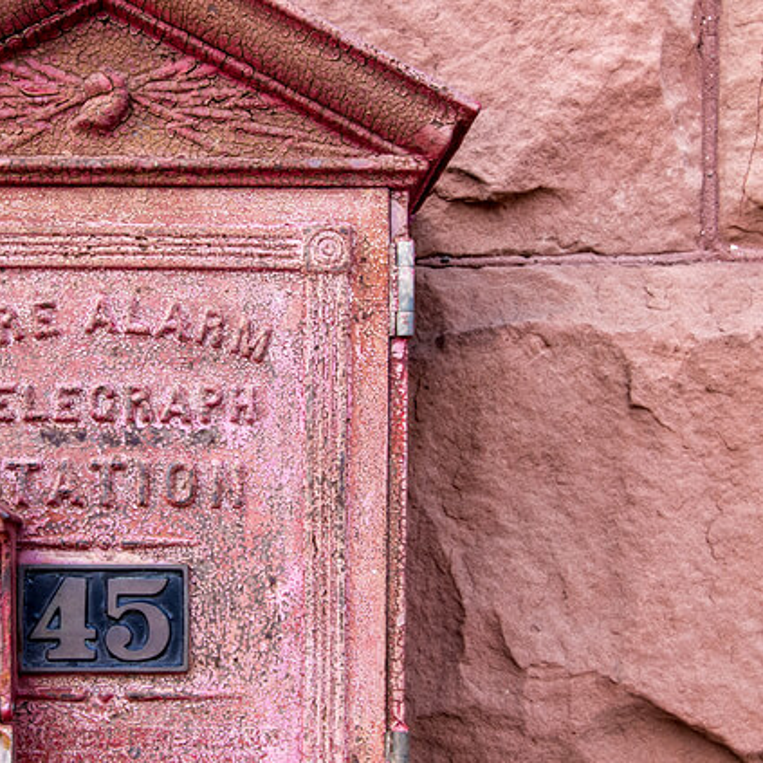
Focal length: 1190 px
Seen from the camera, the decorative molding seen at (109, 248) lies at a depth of 56.5 centimeters.
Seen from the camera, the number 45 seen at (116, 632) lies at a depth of 56.0 centimeters.
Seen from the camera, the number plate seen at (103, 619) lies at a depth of 56.0 centimeters.
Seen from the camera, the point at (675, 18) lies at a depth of 72.8 centimeters.
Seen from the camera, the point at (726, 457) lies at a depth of 68.7 centimeters.
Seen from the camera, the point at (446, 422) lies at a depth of 71.5 centimeters.
